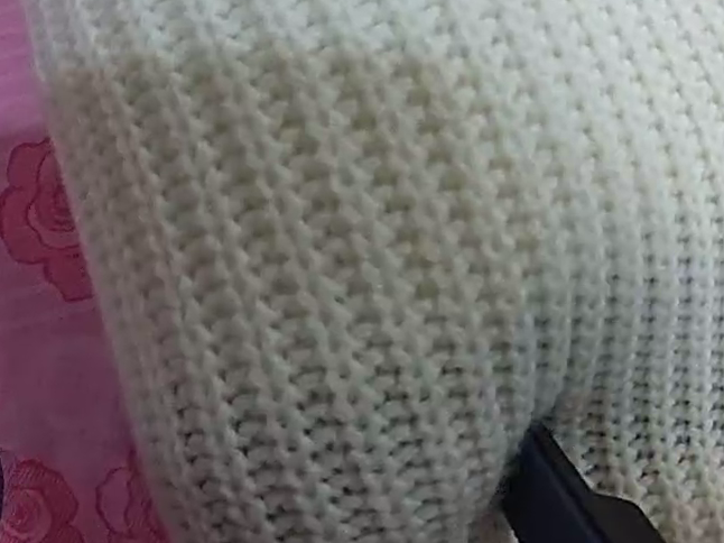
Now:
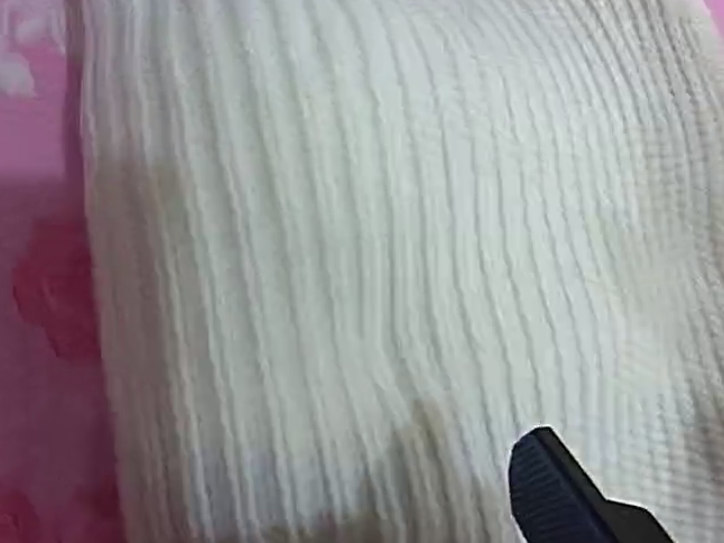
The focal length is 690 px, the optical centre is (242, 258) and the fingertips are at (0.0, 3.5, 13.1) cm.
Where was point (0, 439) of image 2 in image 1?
[13, 405]
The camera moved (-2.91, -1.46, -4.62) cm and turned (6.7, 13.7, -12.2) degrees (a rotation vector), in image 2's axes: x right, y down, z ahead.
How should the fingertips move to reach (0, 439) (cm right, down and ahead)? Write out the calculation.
Same point in image 1: (13, 405)
Lens distortion: significant, but it mostly cancels in the depth
Without the rotation = (13, 405) rotated by (-6.7, -13.7, 12.2) degrees = (-241, 436)
Parallax in x = -241 - 0 = -241 px
Pixels from centre = -241 - 242 = -483 px
Depth = (focal length · move right - pixels from centre · move ahead) / parallax = (690 · (-2.91) - (-483) · (-4.62)) / (-241) = (-2007.9 - 2231.46) / (-241) = -4239.36 / (-241) = 17.6 cm
Right of the camera ≈ -6.6 cm
Down from the camera ≈ 4.9 cm
From the fingertips = (right, down, depth) - fingertips = (-6.6, 4.9, 17.6) - (0.0, 3.5, 13.1) = (-6.6, 1.4, 4.5) cm
Between the fingers? no
